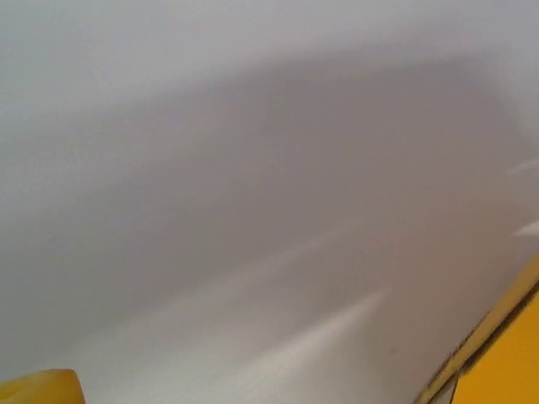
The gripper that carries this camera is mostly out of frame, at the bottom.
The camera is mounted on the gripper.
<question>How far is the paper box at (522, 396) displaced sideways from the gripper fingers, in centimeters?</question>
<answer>right 12.2</answer>
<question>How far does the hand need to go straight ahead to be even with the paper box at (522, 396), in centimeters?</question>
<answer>12.8</answer>
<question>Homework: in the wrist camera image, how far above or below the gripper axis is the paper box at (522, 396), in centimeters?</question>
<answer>down 13.8</answer>
